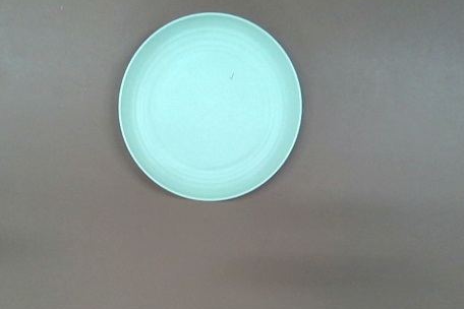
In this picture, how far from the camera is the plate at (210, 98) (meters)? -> 0.501 m
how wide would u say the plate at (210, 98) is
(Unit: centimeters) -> 22.7 cm
